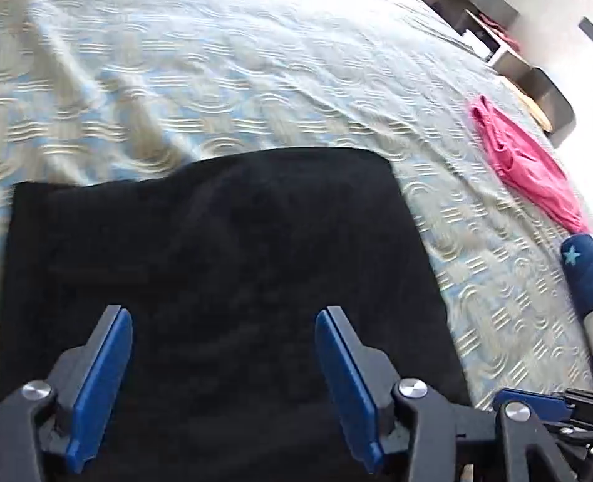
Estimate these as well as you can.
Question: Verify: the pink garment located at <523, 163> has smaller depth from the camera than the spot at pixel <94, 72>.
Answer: no

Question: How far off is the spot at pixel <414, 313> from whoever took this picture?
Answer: 0.244 m

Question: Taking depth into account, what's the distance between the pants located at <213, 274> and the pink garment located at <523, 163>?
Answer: 0.500 m

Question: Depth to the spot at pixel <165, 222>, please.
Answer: 0.196 m

